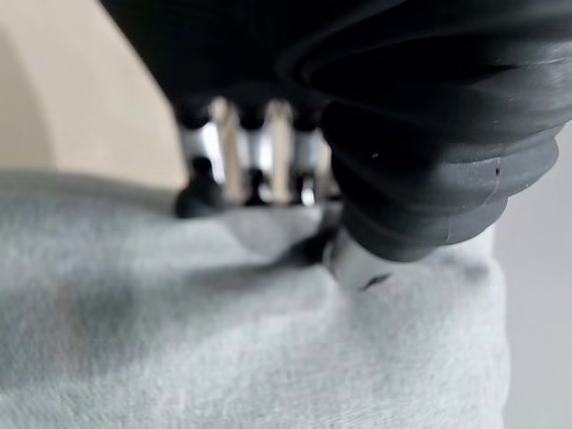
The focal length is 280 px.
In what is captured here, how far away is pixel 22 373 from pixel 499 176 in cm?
12.1

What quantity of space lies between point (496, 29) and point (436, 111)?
0.044 feet

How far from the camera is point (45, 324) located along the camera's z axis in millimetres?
74

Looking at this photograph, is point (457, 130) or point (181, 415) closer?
point (457, 130)

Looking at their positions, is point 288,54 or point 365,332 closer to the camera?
point 288,54

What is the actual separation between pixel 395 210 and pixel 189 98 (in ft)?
0.23

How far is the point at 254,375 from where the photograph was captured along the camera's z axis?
3.18 inches

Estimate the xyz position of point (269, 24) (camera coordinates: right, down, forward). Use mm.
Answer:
(-5, -44, 60)

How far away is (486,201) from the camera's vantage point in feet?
0.21

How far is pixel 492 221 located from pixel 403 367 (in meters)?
0.05

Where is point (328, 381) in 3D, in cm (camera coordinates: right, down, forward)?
(1.1, 4.6, 8.7)

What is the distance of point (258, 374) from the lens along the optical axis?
8.1cm

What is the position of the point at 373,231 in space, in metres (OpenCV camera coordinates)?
(0.022, 0.000, 0.075)

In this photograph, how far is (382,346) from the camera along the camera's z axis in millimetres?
95

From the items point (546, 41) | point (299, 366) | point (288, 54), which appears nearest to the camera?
point (546, 41)

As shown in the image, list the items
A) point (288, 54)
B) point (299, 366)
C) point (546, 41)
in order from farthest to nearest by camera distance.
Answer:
point (299, 366), point (288, 54), point (546, 41)

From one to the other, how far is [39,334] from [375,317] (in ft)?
0.33

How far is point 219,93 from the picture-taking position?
0.08 meters

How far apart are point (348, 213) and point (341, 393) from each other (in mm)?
55

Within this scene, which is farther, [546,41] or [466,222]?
[466,222]

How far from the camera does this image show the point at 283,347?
0.285 feet

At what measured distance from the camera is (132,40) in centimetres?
7.4

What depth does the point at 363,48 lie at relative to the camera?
0.174ft
